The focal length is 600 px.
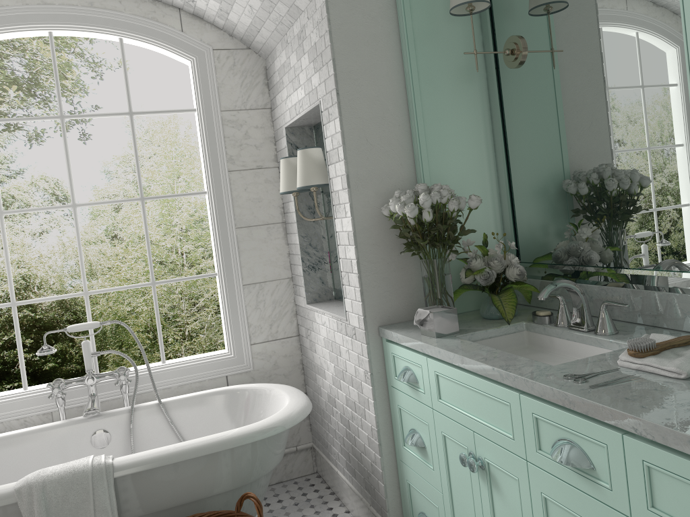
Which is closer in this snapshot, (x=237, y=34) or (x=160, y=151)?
(x=237, y=34)

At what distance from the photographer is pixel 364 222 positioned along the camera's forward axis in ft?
9.18

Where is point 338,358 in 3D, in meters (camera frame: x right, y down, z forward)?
(-0.03, 0.67, 3.21)

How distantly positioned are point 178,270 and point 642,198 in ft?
24.0

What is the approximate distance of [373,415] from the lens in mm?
2824

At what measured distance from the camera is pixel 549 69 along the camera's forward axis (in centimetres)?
256

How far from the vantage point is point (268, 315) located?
386 centimetres

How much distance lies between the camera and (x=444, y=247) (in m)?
2.63

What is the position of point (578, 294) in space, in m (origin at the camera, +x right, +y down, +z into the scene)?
(0.88, 0.23, 2.26)

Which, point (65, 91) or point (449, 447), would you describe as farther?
point (65, 91)

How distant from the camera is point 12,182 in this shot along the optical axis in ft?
25.8

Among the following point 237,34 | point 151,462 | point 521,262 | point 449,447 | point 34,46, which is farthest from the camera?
point 34,46

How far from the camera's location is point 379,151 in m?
2.82

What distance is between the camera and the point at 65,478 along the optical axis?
2.41m

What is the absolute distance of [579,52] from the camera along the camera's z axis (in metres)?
2.39

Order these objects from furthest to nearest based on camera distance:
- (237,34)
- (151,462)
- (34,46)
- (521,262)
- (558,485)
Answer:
(34,46), (237,34), (521,262), (151,462), (558,485)

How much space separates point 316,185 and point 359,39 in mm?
740

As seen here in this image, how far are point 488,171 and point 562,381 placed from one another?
4.78 ft

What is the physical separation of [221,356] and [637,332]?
2.47m

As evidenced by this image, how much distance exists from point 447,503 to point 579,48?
1895 millimetres

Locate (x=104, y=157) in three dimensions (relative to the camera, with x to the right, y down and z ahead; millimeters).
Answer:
(-3328, -1057, 8270)

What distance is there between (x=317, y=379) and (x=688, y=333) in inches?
85.2
